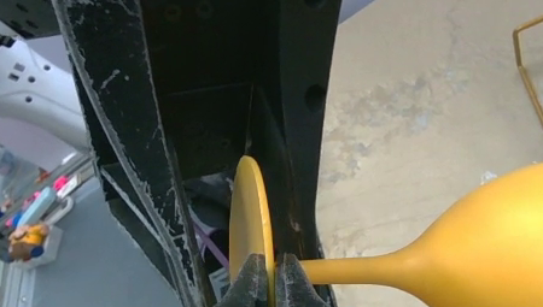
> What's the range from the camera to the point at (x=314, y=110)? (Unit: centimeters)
Close to 17.7 cm.
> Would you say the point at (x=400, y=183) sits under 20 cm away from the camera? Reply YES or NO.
NO.
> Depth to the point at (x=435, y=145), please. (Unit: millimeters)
537 mm.
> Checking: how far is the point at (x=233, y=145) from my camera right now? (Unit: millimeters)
I'd estimate 215 mm.
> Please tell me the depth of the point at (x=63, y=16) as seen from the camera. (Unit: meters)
Roughly 0.140 m from the viewpoint.
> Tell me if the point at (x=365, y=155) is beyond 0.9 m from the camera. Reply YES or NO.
NO.
